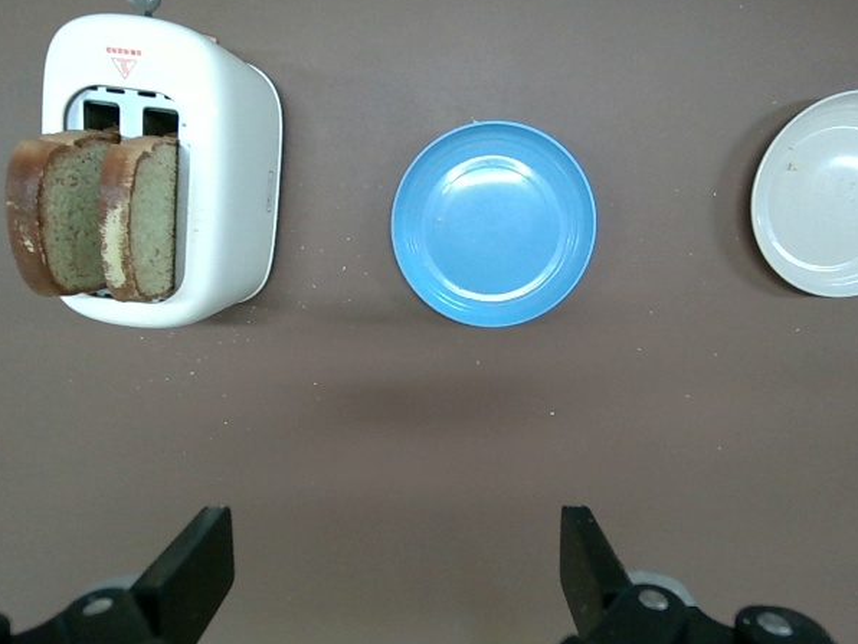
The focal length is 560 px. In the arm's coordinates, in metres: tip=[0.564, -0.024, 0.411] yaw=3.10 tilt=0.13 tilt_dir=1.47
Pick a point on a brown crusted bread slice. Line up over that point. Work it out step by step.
Brown crusted bread slice: pixel (52, 172)
Spot straight below the gripper: (426, 281)
Offset right in the image ≈ -0.220 m
Offset up in the image ≈ 0.107 m
Image right, in the arm's axes = (cos(yaw), sin(yaw)) = (cos(3.10), sin(3.10)) = (-0.999, 0.042)
Image up, in the arm's axes = (-sin(yaw), cos(yaw)) = (-0.042, -0.999)
Move = offset right × image right + offset up × image up = -0.220 × (-0.999, 0.042) + 0.107 × (-0.042, -0.999) = (0.215, -0.116) m
New position = tip + move = (0.564, -0.024) + (0.215, -0.116) = (0.779, -0.140) m
Distance to move = √(0.215² + (-0.116)²) = 0.244 m
Lined up already (within 0.02 m)? 0.244 ≥ 0.02, so no
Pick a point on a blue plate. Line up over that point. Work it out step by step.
Blue plate: pixel (494, 203)
Spot straight below the gripper: (426, 281)
Offset right in the image ≈ 0.068 m
Offset up in the image ≈ 0.075 m
Image right, in the arm's axes = (cos(yaw), sin(yaw)) = (cos(3.10), sin(3.10)) = (-0.999, 0.042)
Image up, in the arm's axes = (-sin(yaw), cos(yaw)) = (-0.042, -0.999)
Move = offset right × image right + offset up × image up = 0.068 × (-0.999, 0.042) + 0.075 × (-0.042, -0.999) = (-0.071, -0.072) m
New position = tip + move = (0.564, -0.024) + (-0.071, -0.072) = (0.493, -0.096) m
Distance to move = √((-0.071)² + (-0.072)²) = 0.101 m
Lined up already (within 0.02 m)? 0.101 ≥ 0.02, so no
